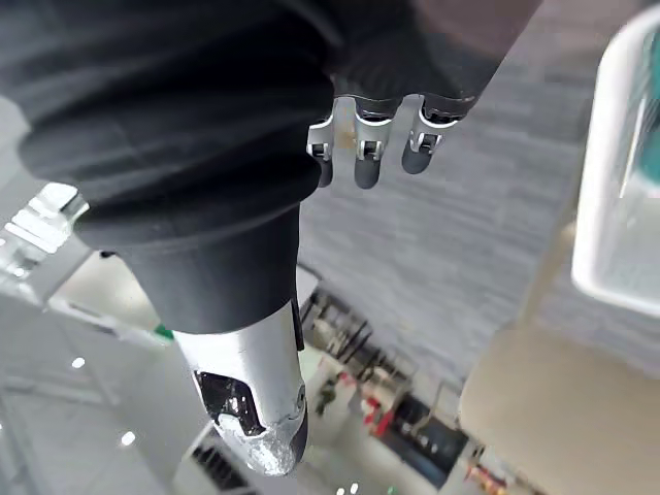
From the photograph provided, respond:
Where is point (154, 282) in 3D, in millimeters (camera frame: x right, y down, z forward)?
(-39, 5, 71)

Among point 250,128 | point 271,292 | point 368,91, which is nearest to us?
point 250,128

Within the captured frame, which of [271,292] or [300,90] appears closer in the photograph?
[300,90]

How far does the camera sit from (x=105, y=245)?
64 mm

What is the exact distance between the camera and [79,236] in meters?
0.066

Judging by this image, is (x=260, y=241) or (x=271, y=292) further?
(x=271, y=292)

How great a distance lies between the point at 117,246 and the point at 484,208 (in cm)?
130.8

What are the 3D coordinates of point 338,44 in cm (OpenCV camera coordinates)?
(0.3, -4.0, 5.8)

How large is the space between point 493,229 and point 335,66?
1.365 m

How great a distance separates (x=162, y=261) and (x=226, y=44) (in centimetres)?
4.3

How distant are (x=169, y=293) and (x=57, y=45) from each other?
0.049 metres

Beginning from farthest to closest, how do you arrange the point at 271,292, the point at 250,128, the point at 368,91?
1. the point at 271,292
2. the point at 368,91
3. the point at 250,128

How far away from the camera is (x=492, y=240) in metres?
1.307

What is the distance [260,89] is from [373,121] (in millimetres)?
95

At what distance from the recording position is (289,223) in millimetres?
77

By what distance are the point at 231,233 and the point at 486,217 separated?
4.374ft

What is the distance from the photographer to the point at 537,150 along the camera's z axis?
0.853m

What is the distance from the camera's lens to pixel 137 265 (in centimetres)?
6.8

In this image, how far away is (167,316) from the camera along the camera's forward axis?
0.263 feet

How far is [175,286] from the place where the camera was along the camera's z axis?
0.232ft

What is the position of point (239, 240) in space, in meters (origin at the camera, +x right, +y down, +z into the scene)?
(-0.017, -0.004, 0.065)

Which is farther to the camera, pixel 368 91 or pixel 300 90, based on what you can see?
pixel 368 91

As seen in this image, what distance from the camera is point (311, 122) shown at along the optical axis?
62 mm
